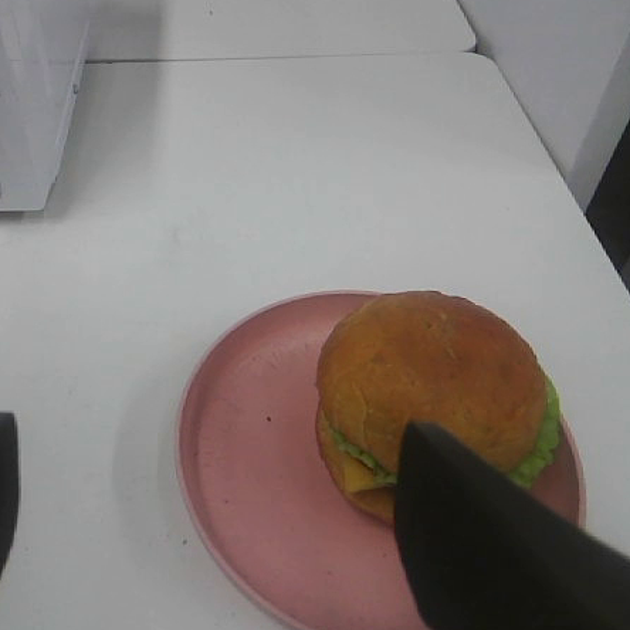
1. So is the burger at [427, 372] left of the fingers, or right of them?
Right for the burger at [427, 372].
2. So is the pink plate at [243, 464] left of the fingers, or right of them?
Right for the pink plate at [243, 464].
